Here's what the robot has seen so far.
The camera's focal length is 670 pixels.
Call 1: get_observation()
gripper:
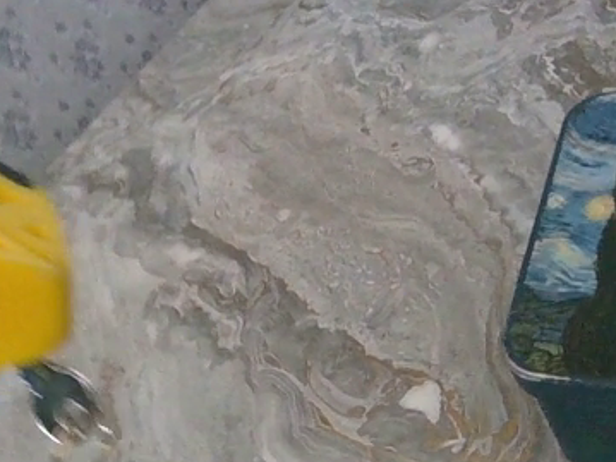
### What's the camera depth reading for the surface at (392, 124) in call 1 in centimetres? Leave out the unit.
45.6

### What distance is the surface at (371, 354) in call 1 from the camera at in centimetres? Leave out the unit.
33.9

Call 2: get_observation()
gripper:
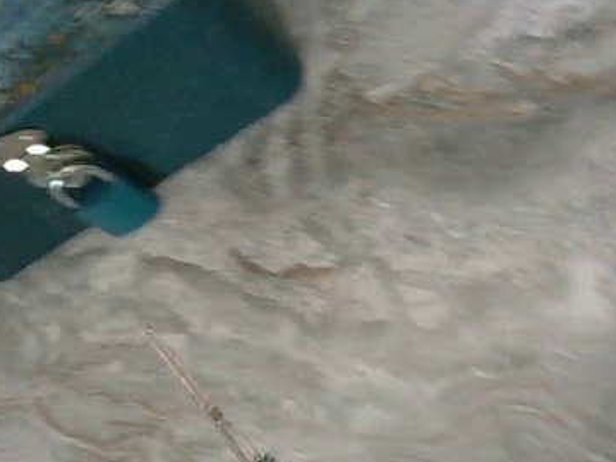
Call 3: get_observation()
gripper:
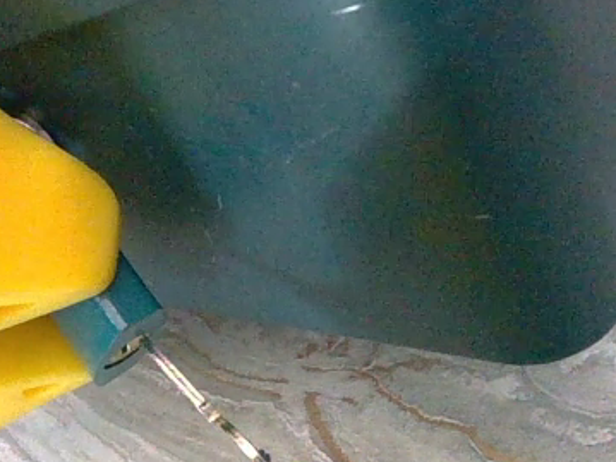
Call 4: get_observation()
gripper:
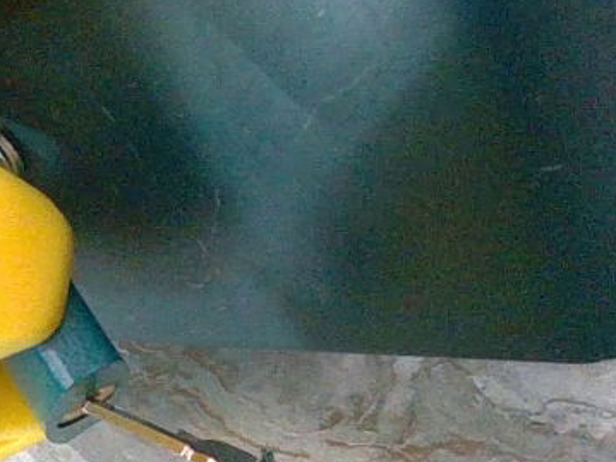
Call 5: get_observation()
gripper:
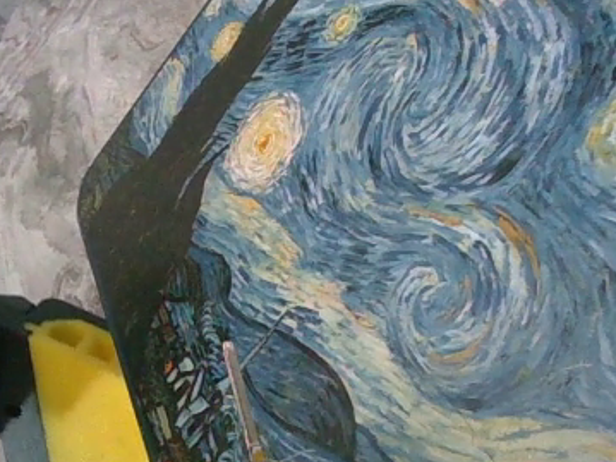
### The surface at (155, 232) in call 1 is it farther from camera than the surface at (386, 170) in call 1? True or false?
true

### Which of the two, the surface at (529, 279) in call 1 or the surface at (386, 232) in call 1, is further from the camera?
surface at (386, 232) in call 1

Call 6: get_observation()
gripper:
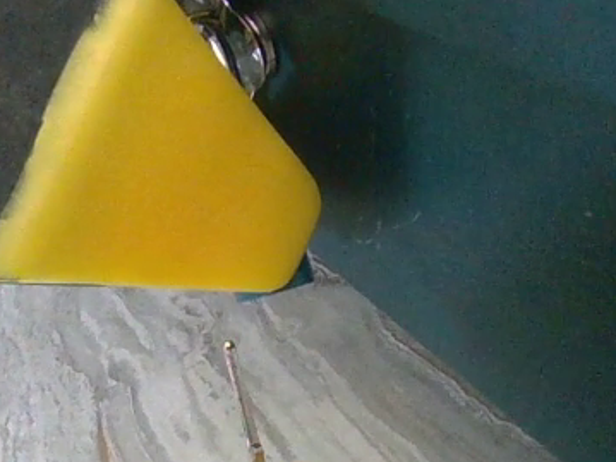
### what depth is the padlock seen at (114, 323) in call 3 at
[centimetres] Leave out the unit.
9.2

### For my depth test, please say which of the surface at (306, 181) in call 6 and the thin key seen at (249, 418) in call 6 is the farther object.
thin key seen at (249, 418) in call 6

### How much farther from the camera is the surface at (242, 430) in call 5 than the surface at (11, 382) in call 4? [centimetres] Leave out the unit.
3.7

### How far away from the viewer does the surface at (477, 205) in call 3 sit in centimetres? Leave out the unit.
7.3

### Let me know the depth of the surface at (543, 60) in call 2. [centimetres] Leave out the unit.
21.3

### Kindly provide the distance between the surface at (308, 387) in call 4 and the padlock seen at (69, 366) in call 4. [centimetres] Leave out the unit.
7.6

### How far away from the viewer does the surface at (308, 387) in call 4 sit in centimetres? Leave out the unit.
14.2

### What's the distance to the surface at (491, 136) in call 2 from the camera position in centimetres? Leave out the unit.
21.4

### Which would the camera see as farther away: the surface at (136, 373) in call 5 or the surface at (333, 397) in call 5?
surface at (136, 373) in call 5

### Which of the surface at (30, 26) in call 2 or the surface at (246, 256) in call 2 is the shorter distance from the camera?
surface at (30, 26) in call 2

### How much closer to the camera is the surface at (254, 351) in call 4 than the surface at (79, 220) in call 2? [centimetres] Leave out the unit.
11.2

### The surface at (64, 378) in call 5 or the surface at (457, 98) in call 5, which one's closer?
surface at (457, 98) in call 5

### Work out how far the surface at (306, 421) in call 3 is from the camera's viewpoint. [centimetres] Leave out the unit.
14.3

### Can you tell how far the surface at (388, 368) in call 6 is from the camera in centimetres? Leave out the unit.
15.2

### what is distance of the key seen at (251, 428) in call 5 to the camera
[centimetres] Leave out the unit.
11.3

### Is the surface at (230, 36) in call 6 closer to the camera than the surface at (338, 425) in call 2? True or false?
true

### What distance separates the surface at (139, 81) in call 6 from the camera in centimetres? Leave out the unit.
6.7

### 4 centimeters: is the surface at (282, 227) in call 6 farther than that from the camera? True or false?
true

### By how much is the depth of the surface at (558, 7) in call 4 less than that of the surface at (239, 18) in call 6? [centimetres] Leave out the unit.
3.3

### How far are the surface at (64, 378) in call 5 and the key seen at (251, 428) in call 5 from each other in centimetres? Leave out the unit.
10.3

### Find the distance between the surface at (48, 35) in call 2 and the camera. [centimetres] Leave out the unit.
19.9

